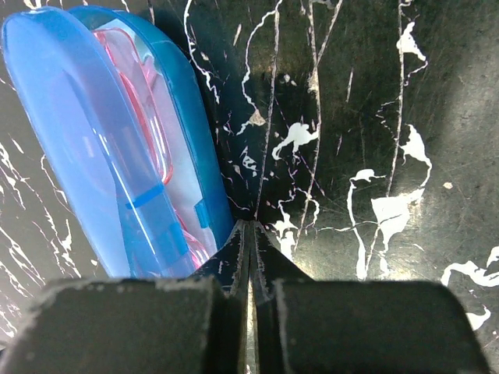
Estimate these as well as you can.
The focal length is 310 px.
Prompt: Quick one: depth of the blue case at pixel x=70, y=140? (Unit: cm)
Response: Estimated at 10.1 cm.

Prompt: sideways move needed to align with the sunglasses at pixel x=148, y=140? (Unit: cm)
Response: Probably 3.4 cm left.

Prompt: How far do the fingertips need to slide left or right to match up with the blue case at pixel x=70, y=140? (Unit: cm)
Response: Maybe 5.9 cm left.

